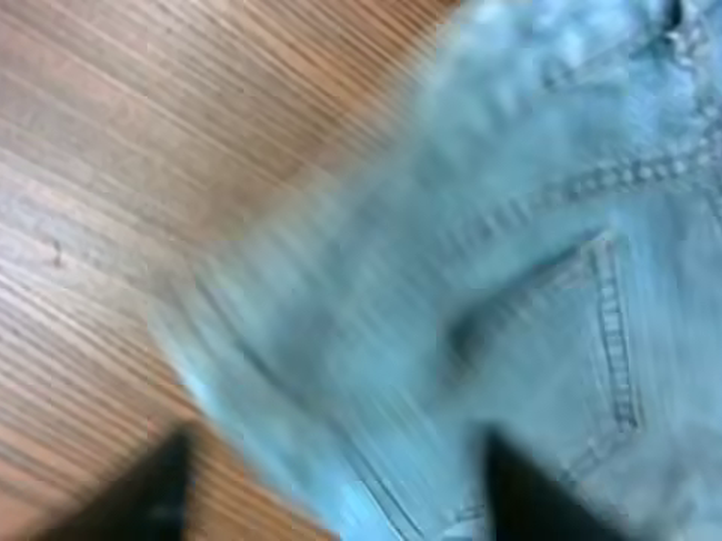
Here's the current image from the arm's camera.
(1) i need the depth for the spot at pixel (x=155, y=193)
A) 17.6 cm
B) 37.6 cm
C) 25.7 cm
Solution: A
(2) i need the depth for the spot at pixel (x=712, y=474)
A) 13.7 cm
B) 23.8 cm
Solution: B
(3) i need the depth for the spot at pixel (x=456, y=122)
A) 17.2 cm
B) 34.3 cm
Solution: A
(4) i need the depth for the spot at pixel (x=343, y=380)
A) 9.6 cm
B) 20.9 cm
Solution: B
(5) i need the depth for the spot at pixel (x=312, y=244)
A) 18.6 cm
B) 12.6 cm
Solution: A
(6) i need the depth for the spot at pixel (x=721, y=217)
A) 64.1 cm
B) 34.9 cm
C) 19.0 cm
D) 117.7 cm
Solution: C
